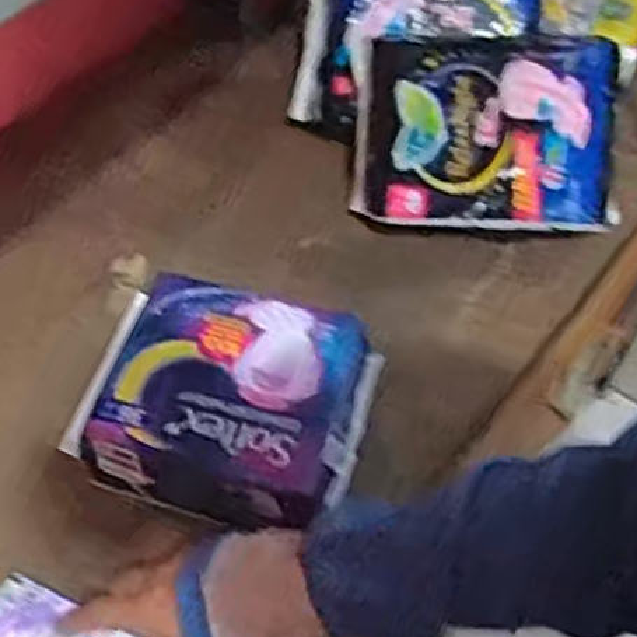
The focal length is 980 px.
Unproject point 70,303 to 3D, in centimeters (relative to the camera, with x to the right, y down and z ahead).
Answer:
(-19.9, -1.3, 78.0)

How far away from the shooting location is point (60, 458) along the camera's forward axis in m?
0.659

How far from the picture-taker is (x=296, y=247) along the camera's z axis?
836 mm

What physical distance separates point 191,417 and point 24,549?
0.140 metres

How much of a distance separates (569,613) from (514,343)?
34.2 cm

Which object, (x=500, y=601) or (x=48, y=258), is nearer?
(x=500, y=601)

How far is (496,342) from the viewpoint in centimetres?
81.3

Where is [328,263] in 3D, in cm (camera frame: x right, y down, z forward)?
(0.8, -4.7, 83.3)

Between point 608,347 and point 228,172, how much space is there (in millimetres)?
369

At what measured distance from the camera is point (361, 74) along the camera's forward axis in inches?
30.16

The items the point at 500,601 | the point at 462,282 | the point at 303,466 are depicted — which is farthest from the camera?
the point at 462,282

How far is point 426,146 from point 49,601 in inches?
16.99

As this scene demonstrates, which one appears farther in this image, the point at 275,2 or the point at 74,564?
the point at 275,2

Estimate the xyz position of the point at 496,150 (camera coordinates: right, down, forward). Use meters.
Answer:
(0.141, -0.134, 0.779)

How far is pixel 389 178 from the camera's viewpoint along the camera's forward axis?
79.4 centimetres

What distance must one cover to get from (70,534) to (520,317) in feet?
1.339

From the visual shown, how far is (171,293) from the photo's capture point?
693 millimetres

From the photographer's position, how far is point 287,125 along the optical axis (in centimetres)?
88.2

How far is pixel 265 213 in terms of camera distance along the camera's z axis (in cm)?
84.3

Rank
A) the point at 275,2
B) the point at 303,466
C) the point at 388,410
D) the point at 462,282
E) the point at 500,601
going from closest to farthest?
the point at 500,601 < the point at 303,466 < the point at 388,410 < the point at 462,282 < the point at 275,2

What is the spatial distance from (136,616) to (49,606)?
0.277 feet

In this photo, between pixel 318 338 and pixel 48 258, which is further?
pixel 48 258

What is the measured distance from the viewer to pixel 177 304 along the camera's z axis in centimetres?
69.0
